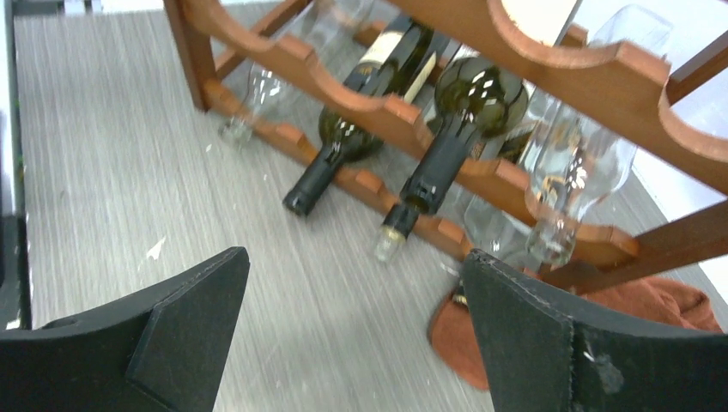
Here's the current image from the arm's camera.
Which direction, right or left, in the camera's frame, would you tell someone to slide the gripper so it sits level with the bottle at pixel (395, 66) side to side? Right
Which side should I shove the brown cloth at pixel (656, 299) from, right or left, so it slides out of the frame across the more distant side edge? Right
